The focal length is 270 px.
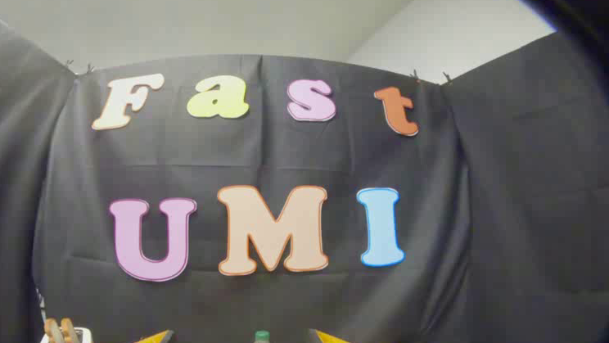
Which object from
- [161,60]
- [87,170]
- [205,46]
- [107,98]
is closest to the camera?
[87,170]

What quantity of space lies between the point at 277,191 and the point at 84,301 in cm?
81.0

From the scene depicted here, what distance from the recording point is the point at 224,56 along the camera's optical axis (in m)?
1.099

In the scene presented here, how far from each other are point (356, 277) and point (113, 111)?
1.191 metres

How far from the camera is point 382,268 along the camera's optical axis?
0.845m

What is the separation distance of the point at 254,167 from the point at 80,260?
2.366 feet

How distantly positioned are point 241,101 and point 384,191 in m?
0.658

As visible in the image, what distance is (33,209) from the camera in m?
0.620

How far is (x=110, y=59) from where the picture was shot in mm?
1610

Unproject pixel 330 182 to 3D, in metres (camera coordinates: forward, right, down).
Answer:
(0.932, 0.090, 0.043)

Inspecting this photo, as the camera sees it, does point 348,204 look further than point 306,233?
Yes

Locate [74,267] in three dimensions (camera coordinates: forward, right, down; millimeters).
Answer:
(601, -774, 333)

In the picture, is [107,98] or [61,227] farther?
[107,98]

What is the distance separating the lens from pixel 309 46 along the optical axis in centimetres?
224.7

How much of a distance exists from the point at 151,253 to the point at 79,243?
28.6 centimetres

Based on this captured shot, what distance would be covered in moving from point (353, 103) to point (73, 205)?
118.1 centimetres

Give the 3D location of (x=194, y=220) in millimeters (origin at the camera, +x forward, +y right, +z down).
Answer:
(779, -345, 171)

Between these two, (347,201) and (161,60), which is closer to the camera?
(347,201)

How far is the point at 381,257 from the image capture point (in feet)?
2.797

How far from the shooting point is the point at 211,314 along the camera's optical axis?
0.667 m

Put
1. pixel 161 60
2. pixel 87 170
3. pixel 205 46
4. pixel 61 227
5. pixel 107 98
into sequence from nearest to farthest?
pixel 61 227 → pixel 87 170 → pixel 107 98 → pixel 161 60 → pixel 205 46

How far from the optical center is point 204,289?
2.283 ft

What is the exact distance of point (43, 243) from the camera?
596 millimetres
